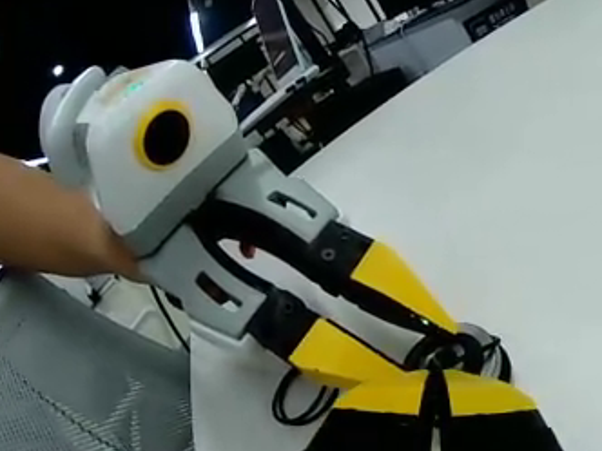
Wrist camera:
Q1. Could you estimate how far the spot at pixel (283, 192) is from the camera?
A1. 18.0cm

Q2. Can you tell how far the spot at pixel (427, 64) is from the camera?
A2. 205.8cm

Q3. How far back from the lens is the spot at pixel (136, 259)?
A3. 17.1cm

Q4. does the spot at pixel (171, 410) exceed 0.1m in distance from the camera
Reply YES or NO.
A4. YES

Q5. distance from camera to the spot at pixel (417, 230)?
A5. 25.3cm

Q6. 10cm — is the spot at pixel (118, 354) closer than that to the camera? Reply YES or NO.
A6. NO

